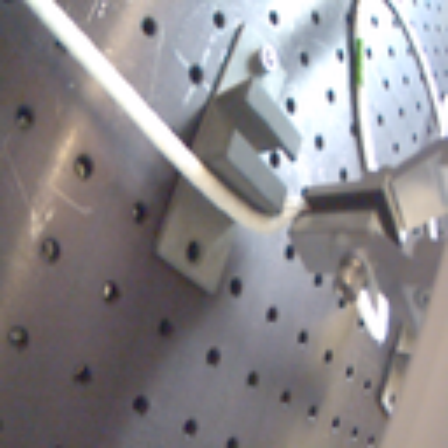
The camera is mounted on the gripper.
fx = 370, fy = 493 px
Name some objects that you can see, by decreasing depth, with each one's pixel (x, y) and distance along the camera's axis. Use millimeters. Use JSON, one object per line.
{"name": "gray metal bracket", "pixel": [393, 383], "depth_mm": 233}
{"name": "gray metal bracket", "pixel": [243, 117], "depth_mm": 133}

